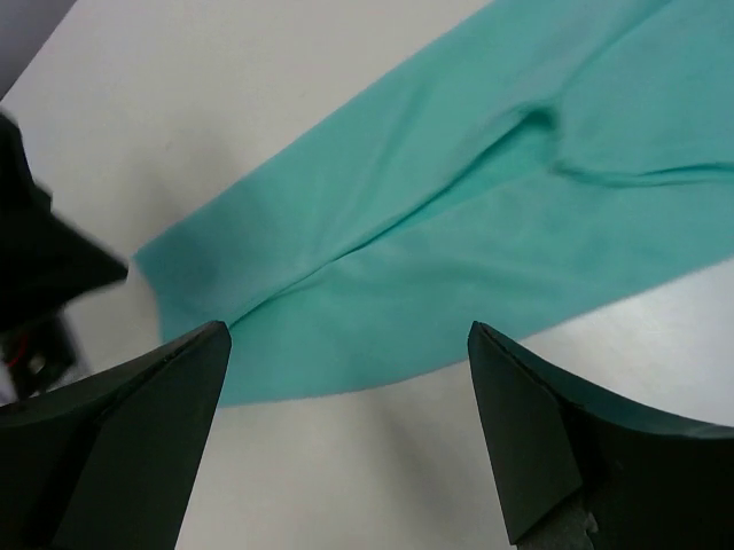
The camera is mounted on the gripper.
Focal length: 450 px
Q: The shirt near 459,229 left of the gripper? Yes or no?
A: no
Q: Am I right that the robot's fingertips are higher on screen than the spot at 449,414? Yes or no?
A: yes
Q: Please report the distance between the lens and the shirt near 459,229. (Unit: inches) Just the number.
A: 12.8
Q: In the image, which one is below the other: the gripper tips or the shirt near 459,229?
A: the gripper tips
